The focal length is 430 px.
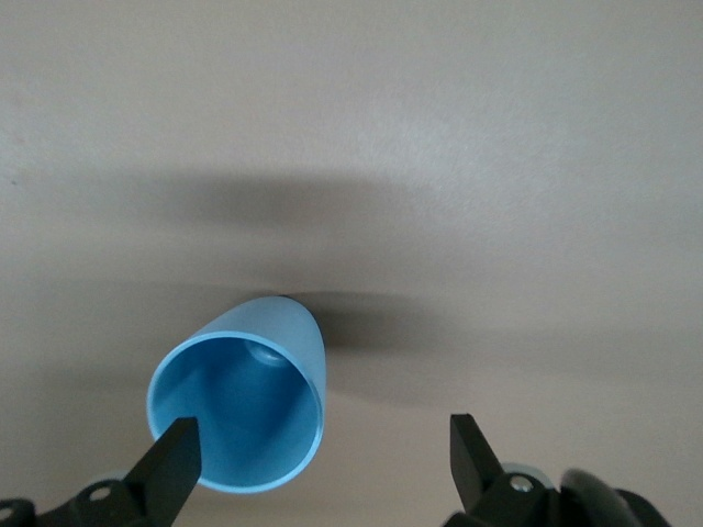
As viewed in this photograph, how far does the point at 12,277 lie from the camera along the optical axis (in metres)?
0.29

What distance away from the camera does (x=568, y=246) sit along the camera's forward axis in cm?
28.0

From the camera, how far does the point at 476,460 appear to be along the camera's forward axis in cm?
11.7

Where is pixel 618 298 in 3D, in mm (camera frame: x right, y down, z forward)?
(179, 22, 286)

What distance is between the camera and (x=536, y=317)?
29.0 cm

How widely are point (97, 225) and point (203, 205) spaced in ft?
0.24

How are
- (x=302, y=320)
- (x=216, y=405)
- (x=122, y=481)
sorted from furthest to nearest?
(x=302, y=320)
(x=216, y=405)
(x=122, y=481)

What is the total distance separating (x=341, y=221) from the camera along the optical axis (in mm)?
280

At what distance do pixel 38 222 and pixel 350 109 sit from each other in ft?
0.73

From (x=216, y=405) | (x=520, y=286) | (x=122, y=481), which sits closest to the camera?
(x=122, y=481)

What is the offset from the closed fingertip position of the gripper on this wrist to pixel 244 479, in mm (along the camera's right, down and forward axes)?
(-39, 38, 29)

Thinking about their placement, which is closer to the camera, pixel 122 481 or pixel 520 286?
pixel 122 481

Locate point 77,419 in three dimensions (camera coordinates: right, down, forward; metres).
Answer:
(-0.204, 0.114, 0.311)

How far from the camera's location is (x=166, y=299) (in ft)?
0.96

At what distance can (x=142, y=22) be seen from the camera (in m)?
0.26

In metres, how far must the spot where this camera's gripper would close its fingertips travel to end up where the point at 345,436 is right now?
0.16

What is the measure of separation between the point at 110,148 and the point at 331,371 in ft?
0.69

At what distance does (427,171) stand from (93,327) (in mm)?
254

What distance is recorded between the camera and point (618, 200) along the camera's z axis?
0.27m

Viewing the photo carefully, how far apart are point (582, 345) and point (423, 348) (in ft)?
0.36

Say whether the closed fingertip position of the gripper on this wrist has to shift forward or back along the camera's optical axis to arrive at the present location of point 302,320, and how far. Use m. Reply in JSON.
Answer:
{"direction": "forward", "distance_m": 0.092}

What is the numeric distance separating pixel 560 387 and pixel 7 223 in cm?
39.8

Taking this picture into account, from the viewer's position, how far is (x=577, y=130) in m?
0.27

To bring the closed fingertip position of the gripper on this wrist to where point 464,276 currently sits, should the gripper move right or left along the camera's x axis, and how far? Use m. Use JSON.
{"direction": "right", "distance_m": 0.084}

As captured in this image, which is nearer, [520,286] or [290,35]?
[290,35]

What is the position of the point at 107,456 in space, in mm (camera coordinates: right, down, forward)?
(-186, 143, 316)
